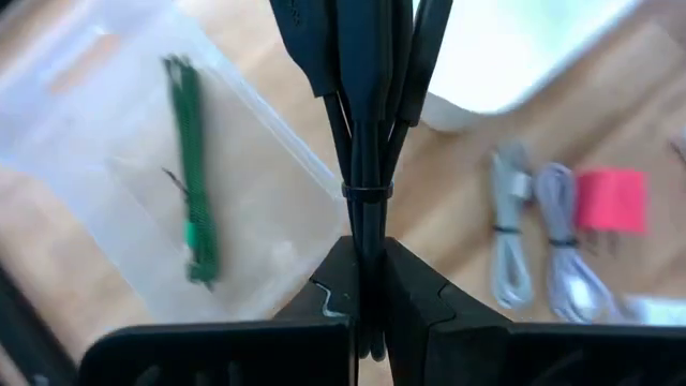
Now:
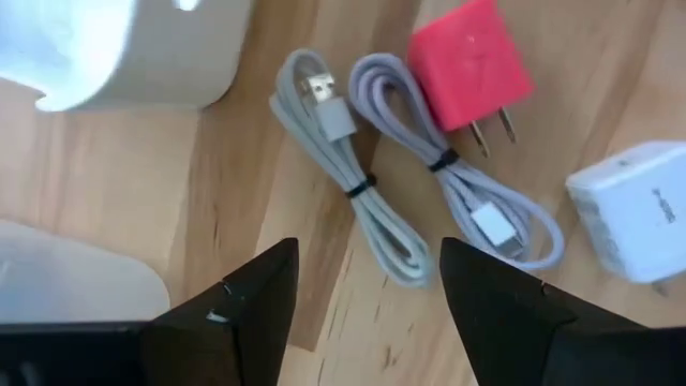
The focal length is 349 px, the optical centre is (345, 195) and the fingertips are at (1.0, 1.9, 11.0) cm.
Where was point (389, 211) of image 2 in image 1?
[521, 254]
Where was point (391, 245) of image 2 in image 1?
[510, 272]
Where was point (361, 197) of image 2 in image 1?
[508, 236]
